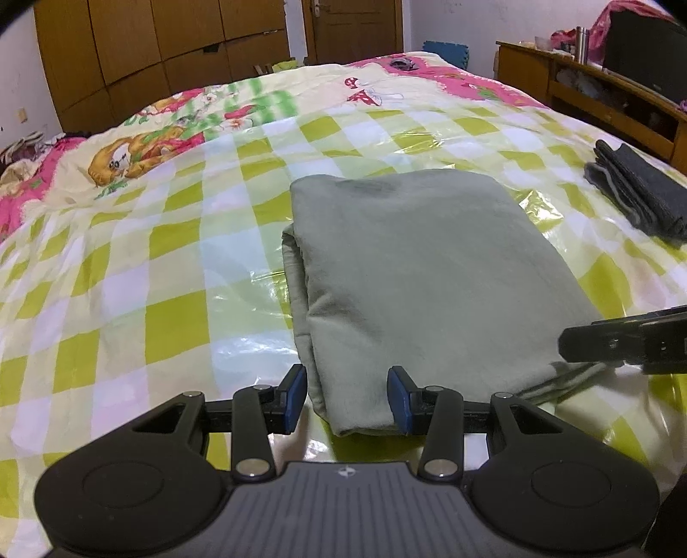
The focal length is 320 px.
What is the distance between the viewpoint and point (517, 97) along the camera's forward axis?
67.6 cm

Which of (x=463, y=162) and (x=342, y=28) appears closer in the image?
(x=463, y=162)

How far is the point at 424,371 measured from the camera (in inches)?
6.21

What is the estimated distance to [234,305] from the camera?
0.748ft

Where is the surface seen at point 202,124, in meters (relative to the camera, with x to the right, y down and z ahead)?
(-0.337, -0.398, 0.615)

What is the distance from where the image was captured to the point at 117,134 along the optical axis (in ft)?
2.214

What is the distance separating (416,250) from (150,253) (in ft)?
0.793

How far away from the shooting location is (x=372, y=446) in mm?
149

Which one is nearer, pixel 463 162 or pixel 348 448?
pixel 348 448

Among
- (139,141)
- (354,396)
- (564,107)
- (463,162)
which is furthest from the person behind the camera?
(564,107)

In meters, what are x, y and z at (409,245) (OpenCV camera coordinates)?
(0.044, -0.035, 0.219)

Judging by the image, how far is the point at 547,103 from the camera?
40.33 inches

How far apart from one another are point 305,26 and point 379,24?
26.56 inches

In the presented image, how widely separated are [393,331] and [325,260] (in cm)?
6.0

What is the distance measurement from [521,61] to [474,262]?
1547 mm

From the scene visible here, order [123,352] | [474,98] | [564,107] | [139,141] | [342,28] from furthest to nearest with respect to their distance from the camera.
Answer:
[342,28] > [564,107] > [474,98] > [139,141] > [123,352]

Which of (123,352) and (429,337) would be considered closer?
(429,337)

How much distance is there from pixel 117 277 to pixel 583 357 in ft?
1.194

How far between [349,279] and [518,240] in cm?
13.8

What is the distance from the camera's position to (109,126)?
4.894 feet

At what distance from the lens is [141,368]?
0.192 m

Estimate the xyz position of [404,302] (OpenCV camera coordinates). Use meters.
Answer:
(0.034, 0.004, 0.191)

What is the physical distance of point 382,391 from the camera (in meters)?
0.148
